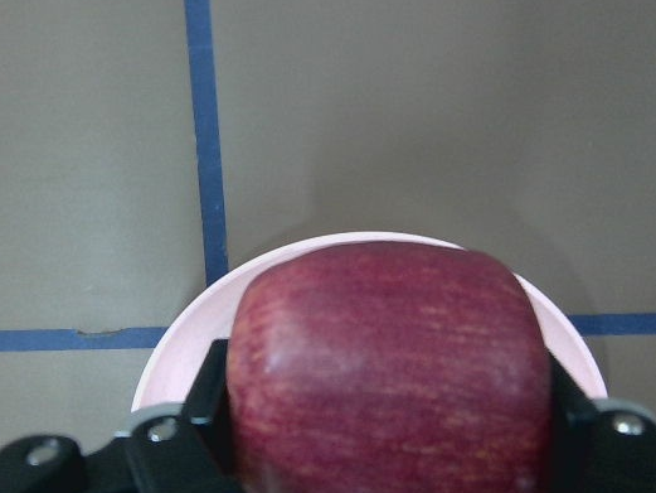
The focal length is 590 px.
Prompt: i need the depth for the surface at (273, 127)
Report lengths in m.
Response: 0.240

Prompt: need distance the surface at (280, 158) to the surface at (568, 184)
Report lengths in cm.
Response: 12.0

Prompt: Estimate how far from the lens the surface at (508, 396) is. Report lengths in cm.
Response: 11.5

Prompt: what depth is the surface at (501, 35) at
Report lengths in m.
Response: 0.230

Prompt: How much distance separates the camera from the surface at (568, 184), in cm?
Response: 24.4

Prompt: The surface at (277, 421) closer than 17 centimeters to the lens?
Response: yes

